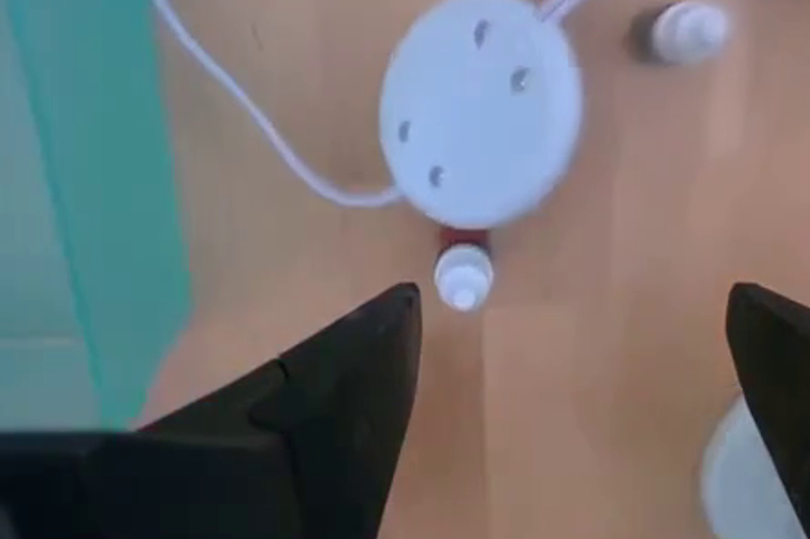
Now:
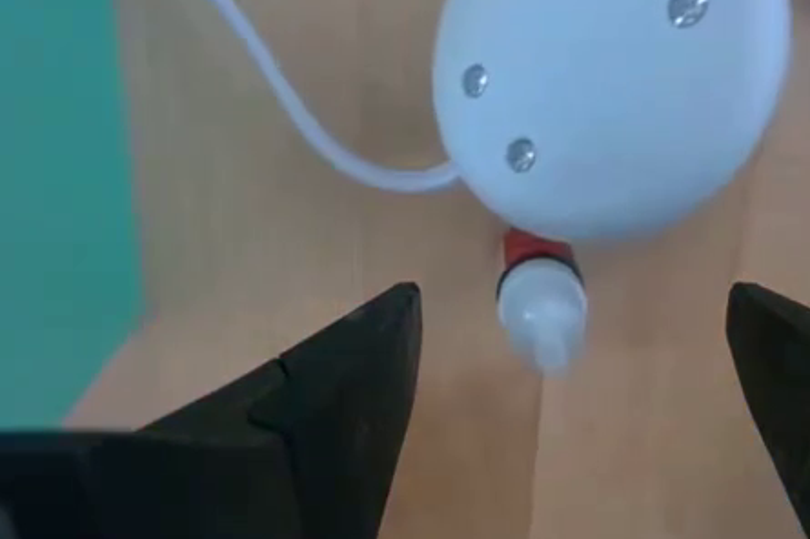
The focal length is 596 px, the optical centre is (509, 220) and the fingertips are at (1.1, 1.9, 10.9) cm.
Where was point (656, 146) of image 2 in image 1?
[513, 165]
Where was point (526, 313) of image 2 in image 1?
[451, 279]
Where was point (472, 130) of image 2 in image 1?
[406, 163]
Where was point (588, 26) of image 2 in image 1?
[468, 93]
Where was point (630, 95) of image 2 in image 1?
[496, 134]
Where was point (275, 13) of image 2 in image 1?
[271, 92]
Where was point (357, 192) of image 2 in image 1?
[335, 209]
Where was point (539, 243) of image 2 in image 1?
[462, 234]
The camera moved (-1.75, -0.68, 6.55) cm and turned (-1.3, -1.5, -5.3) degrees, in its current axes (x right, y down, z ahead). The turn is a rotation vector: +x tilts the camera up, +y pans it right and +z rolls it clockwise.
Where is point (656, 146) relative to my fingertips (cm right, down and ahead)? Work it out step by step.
Match in image 1: (513, 165)
Lens distortion: small
With the camera's turn undone = (513, 165) rotated by (1.3, 1.5, 5.3) degrees = (534, 153)
Parallax in x = 534 - 656 = -122 px
Pixels from centre = 534 - 509 = 25 px
Depth = (focal length * move right - pixels from centre * move ahead) / parallax = (596 * (-1.75) - 25 * 6.55) / (-122) = (-1043 - 163.75) / (-122) = -1206.75 / (-122) = 9.9 cm
Right of the camera = (x - centre x) * depth / focal length = (656 - 509) * 9.9 / 596 = 2.4 cm
Down from the camera = (y - centre y) * depth / focal length = (146 - 220) * 9.9 / 596 = -1.2 cm
From the fingertips = (right, down, depth) - fingertips = (2.4, -1.2, 9.9) - (1.1, 1.9, 10.9) = (1.3, -3.1, -1.0) cm
Would closing now pinch that exact spot? no
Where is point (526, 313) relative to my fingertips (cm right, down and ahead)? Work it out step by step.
Match in image 1: (451, 279)
Lens distortion: small
With the camera's turn undone = (451, 279) rotated by (1.3, 1.5, 5.3) degrees = (462, 260)
Parallax in x = 462 - 526 = -64 px
Pixels from centre = 462 - 509 = -47 px
Depth = (focal length * move right - pixels from centre * move ahead) / parallax = (596 * (-1.75) - (-47) * 6.55) / (-64) = (-1043 - (-307.85)) / (-64) = -735.15 / (-64) = 11.5 cm
Right of the camera = (x - centre x) * depth / focal length = (526 - 509) * 11.5 / 596 = 0.3 cm
Down from the camera = (y - centre y) * depth / focal length = (313 - 220) * 11.5 / 596 = 1.8 cm
From the fingertips = (right, down, depth) - fingertips = (0.3, 1.8, 11.5) - (1.1, 1.9, 10.9) = (-0.8, -0.1, 0.6) cm
Would closing now pinch that exact spot? yes
